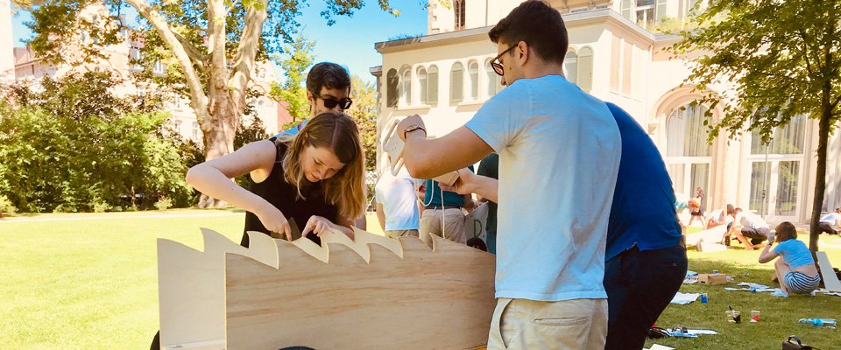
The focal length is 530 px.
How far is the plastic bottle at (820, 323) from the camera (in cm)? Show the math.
Endpoints: (799, 320), (837, 323)
True span ≈ 33.0 cm
Apparent span = √((837 - 799)² + (323 - 320)²) = 38 px
Distance = focal length × true span / apparent span = 530 × 33.0 / 38 = 460.3 cm
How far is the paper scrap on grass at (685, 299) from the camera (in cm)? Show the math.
Endpoints: (670, 303), (700, 294)
True span ≈ 32.5 cm
Apparent span = √((700 - 670)² + (303 - 294)²) = 31 px
Distance = focal length × true span / apparent span = 530 × 32.5 / 31 = 555.6 cm
